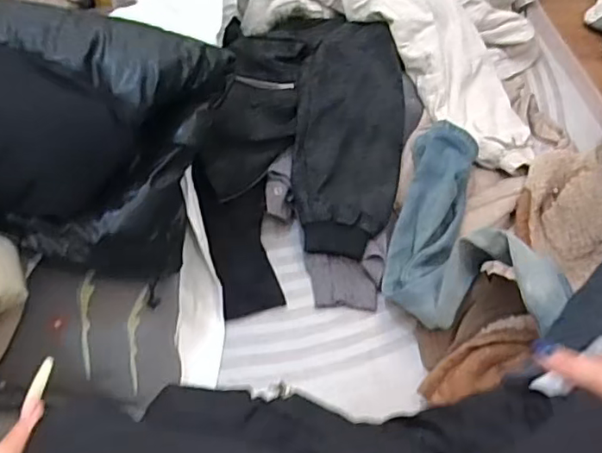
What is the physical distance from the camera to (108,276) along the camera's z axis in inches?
29.50

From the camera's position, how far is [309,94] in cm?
102.3

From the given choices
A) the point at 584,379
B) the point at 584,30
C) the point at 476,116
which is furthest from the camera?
the point at 584,30

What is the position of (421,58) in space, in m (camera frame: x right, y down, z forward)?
(0.228, -0.318, 1.121)

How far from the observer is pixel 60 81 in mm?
678

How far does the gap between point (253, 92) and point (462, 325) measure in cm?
51.1

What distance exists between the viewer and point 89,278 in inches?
29.63

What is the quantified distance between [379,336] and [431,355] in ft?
0.267

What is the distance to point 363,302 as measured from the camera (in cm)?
91.4

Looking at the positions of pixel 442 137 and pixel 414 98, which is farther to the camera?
pixel 414 98

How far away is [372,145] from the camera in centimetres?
99.9

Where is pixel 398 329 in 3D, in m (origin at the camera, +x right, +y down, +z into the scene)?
(0.146, 0.154, 0.892)

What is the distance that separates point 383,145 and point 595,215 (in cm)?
34.6

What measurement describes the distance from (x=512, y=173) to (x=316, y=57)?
40.8cm

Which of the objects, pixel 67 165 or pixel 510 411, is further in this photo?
pixel 67 165

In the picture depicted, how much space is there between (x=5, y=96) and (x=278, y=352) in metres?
0.492

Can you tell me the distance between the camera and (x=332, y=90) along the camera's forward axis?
3.529 feet

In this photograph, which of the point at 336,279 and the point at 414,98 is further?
the point at 414,98

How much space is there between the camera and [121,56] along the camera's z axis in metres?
0.711

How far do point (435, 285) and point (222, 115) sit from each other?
429mm

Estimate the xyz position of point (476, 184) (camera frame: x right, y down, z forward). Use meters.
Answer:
(0.311, -0.075, 1.049)

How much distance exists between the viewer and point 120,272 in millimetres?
749

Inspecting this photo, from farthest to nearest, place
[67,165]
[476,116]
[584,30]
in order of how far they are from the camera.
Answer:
[584,30] > [476,116] > [67,165]
